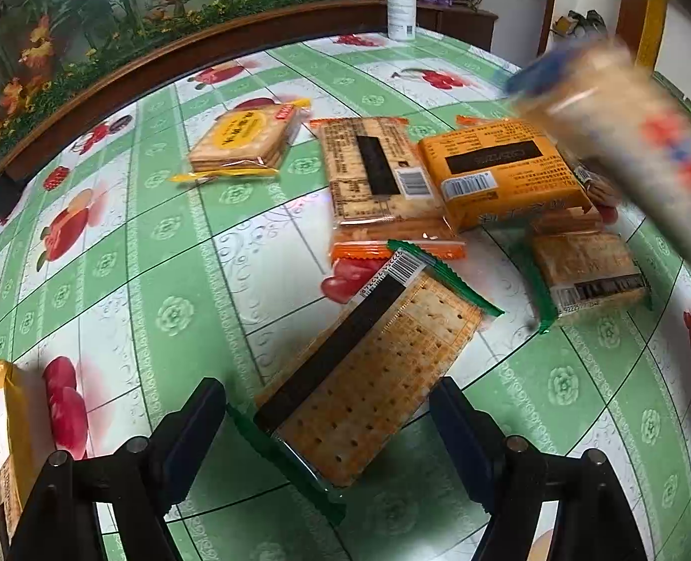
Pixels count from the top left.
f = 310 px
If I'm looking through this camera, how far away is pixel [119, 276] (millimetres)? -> 156 millimetres
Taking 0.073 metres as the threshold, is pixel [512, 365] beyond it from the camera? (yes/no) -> yes
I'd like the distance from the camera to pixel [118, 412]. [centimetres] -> 11 centimetres
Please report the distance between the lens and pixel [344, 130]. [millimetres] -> 185 millimetres
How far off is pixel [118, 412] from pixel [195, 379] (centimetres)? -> 5 centimetres
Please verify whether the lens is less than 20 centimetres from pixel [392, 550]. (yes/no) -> yes
